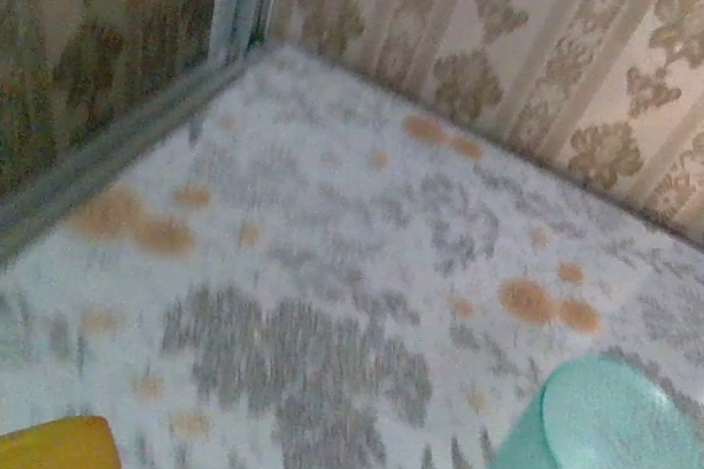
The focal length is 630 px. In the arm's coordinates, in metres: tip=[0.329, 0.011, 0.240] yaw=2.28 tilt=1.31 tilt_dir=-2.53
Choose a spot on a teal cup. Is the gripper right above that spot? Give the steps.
Teal cup: at (593, 468)
Going straight down, the gripper lands: below the picture
Gap right in the picture ≈ 0.136 m
Gap up in the picture ≈ 0.086 m
Picture right, in the arm's axes = (cos(yaw), sin(yaw)) = (cos(2.28), sin(2.28)) = (-0.651, 0.759)
Picture up, in the arm's axes = (-sin(yaw), cos(yaw)) = (-0.759, -0.651)
Move = gap right × picture right + gap up × picture up = 0.136 × (-0.651, 0.759) + 0.086 × (-0.759, -0.651) = (-0.154, 0.047) m
Goal = tip + move = (0.329, 0.011) + (-0.154, 0.047) = (0.175, 0.058) m
Length of the move = √((-0.154)² + 0.047²) = 0.161 m
Lined up (within 0.02 m)? 0.161 ≥ 0.02, so no
